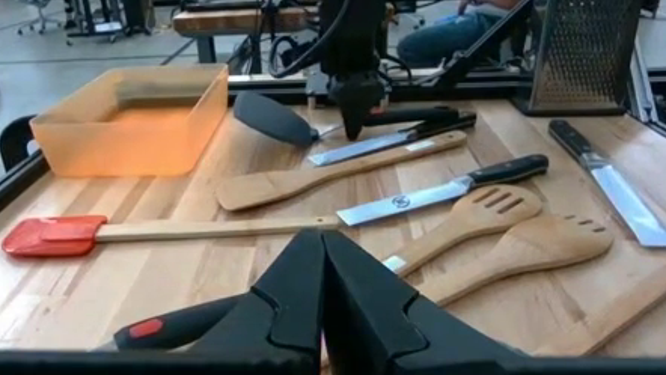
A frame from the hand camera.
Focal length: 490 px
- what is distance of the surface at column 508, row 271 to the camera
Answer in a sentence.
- The surface at column 508, row 271 is at a depth of 37.5 centimeters.
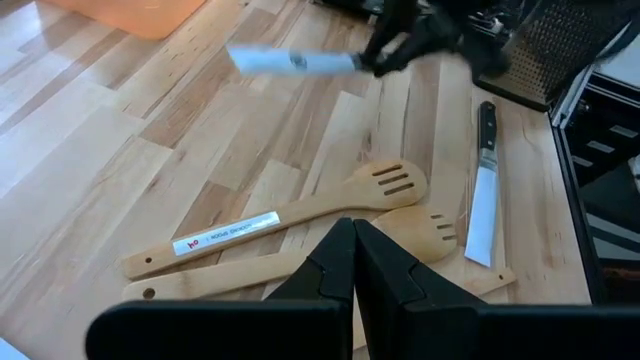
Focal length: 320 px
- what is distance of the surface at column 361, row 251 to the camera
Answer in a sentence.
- The surface at column 361, row 251 is at a depth of 8.4 centimeters.
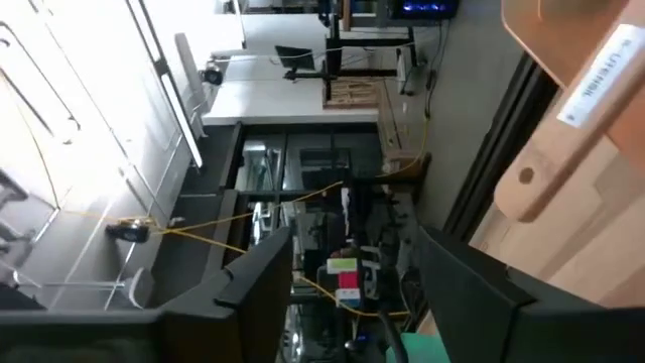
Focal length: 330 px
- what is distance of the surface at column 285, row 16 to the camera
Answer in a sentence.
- The surface at column 285, row 16 is at a depth of 367.9 centimeters.
